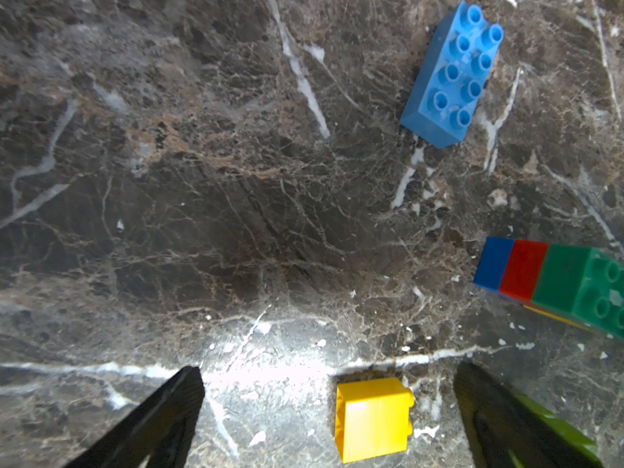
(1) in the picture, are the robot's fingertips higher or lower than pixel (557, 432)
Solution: higher
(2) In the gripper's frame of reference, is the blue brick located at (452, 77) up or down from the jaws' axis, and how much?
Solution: 92 mm up
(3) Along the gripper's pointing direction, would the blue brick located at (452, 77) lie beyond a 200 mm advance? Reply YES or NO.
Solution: NO
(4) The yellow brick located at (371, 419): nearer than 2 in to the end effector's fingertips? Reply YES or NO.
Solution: NO
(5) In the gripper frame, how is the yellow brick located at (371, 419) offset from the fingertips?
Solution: 25 mm right, 62 mm down, 20 mm forward
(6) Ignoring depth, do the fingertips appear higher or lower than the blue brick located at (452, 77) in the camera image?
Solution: lower
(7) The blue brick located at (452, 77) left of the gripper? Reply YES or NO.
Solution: NO
